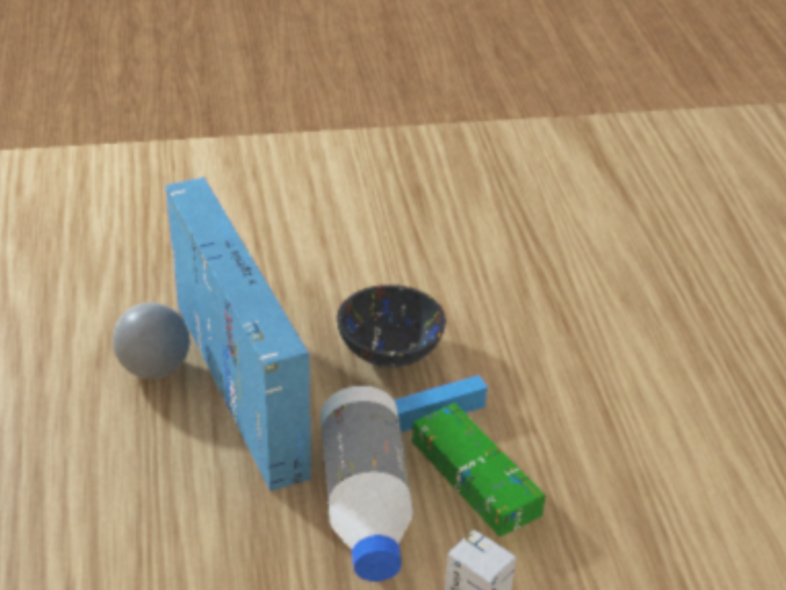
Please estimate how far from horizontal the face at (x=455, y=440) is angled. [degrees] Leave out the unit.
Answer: 0
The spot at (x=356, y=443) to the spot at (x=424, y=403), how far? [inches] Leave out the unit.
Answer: 3.7
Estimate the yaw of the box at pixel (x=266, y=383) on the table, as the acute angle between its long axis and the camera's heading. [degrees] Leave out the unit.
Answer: 26
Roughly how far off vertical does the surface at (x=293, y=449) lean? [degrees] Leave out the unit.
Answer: 0
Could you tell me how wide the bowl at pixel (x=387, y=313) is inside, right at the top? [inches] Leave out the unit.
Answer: 3.0
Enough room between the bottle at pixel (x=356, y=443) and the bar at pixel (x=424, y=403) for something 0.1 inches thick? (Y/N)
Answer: Y.
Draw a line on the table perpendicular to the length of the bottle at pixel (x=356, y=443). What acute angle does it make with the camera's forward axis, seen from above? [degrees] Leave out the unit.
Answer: 84
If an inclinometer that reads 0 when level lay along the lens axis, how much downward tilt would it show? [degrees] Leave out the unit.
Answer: 39
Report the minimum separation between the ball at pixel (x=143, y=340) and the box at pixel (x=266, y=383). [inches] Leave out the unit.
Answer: 0.4
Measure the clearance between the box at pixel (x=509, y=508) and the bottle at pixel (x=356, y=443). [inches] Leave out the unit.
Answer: 0.5
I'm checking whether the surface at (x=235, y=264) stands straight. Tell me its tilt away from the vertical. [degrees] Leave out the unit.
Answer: 90
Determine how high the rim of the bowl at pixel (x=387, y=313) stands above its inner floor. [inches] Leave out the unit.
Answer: 1.1
